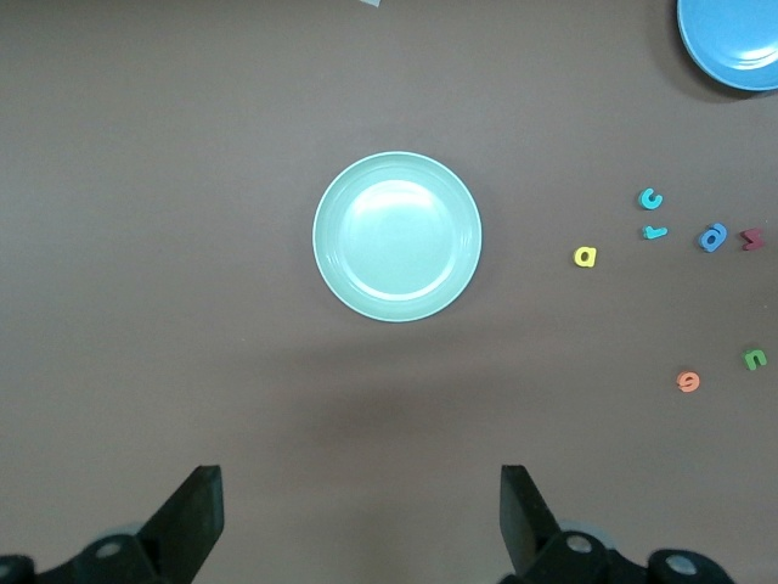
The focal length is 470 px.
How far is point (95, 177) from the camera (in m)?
0.562
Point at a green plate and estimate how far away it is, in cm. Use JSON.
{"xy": [398, 222], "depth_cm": 56.7}
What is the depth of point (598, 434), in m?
0.612
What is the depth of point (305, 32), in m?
0.543
